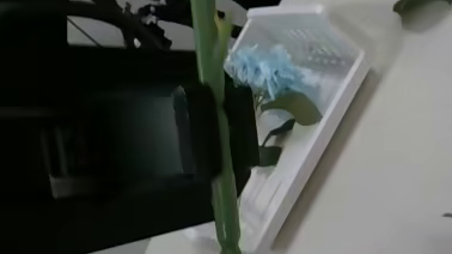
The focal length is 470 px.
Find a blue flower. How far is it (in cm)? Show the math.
Pixel: (272, 74)
Endpoints: (265, 50), (265, 98)
Span in pixels = 98 - 50 = 48 px
True span ≈ 7.3 cm
Depth = focal length · true span / span in pixels = 470 · 7.3 / 48 = 71.5 cm
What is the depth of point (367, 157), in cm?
61.5
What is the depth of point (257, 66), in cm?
71.1
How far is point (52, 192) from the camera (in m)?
0.14
